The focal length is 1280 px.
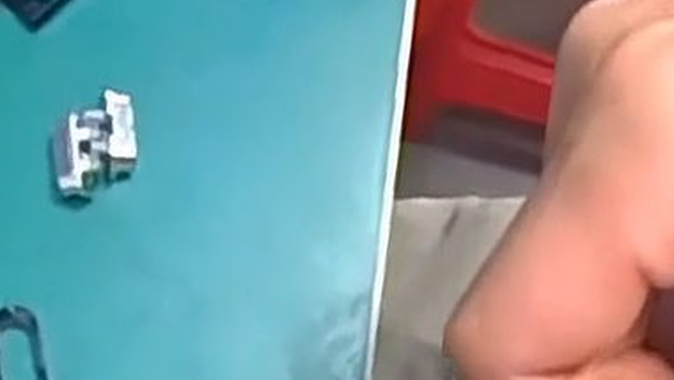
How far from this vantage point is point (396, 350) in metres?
0.44

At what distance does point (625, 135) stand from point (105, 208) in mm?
151

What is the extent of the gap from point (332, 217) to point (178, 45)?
57 mm

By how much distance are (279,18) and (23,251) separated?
8.4 cm

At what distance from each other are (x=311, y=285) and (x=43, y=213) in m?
0.06

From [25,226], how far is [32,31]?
1.98 inches

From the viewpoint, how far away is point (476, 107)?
1.03 meters

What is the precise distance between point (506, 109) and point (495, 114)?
0.03m

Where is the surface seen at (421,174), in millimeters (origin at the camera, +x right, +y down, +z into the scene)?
(70, -12, 1079)

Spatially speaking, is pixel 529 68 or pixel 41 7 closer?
pixel 41 7

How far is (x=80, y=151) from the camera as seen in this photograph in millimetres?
291

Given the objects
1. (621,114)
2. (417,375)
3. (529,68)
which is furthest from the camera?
(529,68)

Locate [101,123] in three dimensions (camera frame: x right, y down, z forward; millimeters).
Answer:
(-55, -16, 294)

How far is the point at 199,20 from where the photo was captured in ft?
1.02

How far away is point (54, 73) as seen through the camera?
30.3 cm

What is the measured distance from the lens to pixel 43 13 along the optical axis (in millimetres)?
310

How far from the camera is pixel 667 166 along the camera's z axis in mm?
172

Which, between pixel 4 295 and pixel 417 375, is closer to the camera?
pixel 4 295

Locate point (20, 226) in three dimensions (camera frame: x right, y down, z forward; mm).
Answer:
(-73, 8, 290)

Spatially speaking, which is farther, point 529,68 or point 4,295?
point 529,68

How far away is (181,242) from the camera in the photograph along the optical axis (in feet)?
0.97

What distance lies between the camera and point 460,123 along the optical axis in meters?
1.08

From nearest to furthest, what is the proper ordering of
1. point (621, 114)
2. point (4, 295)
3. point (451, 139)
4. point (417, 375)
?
point (621, 114)
point (4, 295)
point (417, 375)
point (451, 139)
